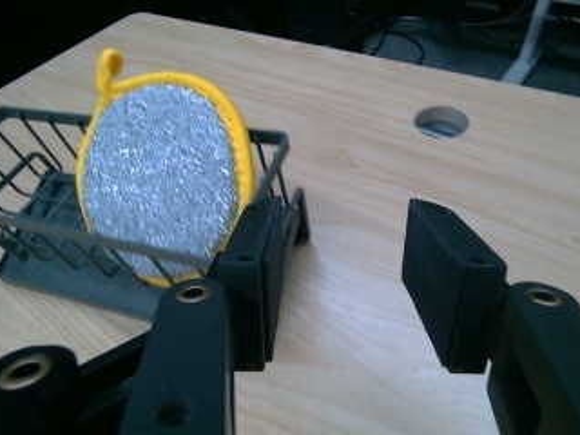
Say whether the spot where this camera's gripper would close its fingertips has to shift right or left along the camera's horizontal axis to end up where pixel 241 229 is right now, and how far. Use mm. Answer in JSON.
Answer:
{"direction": "left", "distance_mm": 26}

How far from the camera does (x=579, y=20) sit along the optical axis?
1501 mm

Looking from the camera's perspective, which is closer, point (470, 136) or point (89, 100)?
point (470, 136)

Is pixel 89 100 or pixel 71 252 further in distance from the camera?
pixel 89 100

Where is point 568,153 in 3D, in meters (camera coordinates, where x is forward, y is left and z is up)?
(0.316, -0.234, 0.054)

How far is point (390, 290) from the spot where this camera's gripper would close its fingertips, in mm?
166

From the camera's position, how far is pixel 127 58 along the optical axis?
1.806 ft

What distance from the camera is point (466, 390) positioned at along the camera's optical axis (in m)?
0.215

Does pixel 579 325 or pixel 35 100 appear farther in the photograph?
pixel 35 100

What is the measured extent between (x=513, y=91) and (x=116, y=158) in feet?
1.197

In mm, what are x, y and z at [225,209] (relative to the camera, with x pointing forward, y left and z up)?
(209, 33, 4)

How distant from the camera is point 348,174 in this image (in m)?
0.340

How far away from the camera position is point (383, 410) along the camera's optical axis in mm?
217

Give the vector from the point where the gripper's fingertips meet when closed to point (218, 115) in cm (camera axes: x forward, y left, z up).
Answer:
(10.1, 5.3, 6.1)

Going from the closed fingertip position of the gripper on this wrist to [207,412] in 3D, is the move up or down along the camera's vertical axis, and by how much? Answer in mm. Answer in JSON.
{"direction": "down", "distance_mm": 16}

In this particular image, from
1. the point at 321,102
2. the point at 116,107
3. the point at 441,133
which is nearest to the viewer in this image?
the point at 116,107

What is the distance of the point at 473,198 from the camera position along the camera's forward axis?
0.993ft

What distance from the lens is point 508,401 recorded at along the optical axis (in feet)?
0.215

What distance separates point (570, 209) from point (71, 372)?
33.0 centimetres

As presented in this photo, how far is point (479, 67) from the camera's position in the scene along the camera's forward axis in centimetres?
146.9

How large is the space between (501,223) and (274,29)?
147.3 centimetres

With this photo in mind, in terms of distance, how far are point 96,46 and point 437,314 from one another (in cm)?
66.0

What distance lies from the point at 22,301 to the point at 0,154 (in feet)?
0.721

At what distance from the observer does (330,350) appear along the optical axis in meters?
0.244

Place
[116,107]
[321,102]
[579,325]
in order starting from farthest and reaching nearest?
1. [321,102]
2. [116,107]
3. [579,325]

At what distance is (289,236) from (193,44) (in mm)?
401

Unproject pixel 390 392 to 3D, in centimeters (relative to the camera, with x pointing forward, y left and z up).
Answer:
(22.2, -5.8, -10.0)
